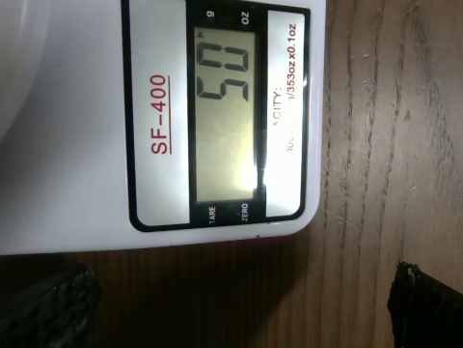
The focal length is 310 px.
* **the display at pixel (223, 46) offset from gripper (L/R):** 0.6 cm to the left
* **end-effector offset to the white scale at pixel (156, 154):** 2.6 cm to the left; 3.7 cm up; 1.4 cm forward
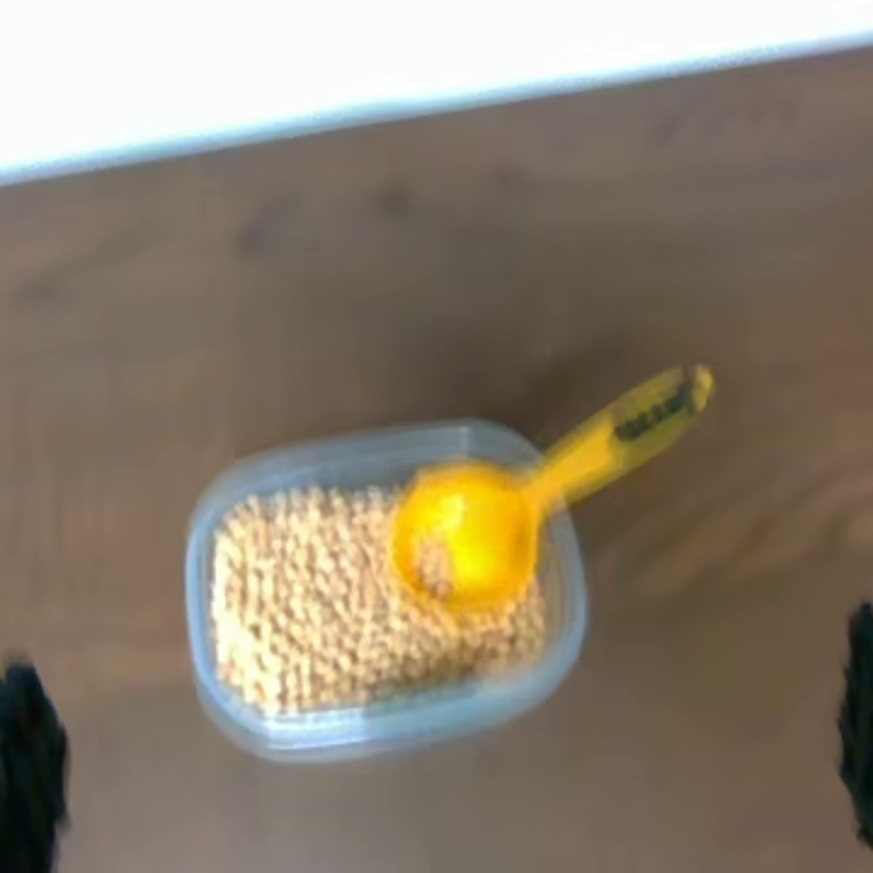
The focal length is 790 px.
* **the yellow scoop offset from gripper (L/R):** 2.1 cm to the right
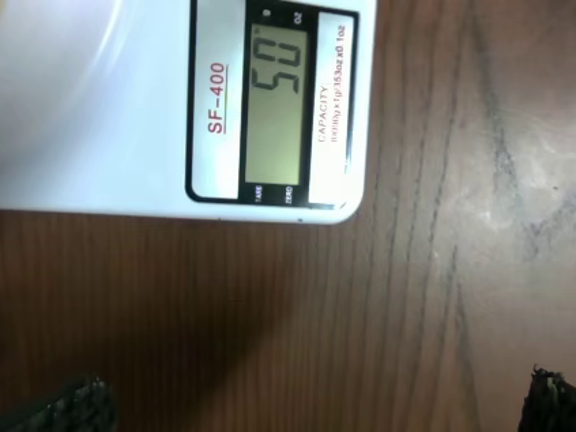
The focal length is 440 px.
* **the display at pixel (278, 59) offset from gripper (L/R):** 1.4 cm to the left
